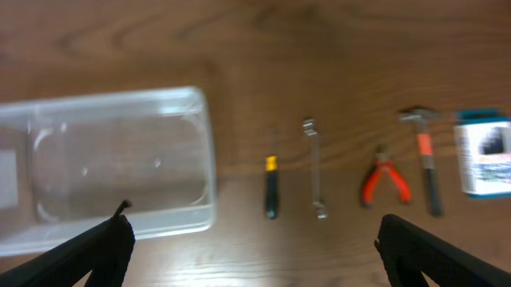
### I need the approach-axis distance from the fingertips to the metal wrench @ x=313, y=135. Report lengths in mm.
Approx. 332 millimeters

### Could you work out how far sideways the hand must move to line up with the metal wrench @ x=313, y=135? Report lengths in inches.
Right 3.9 inches

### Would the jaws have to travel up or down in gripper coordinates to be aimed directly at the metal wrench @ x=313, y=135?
Down

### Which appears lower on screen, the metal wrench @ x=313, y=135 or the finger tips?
The finger tips

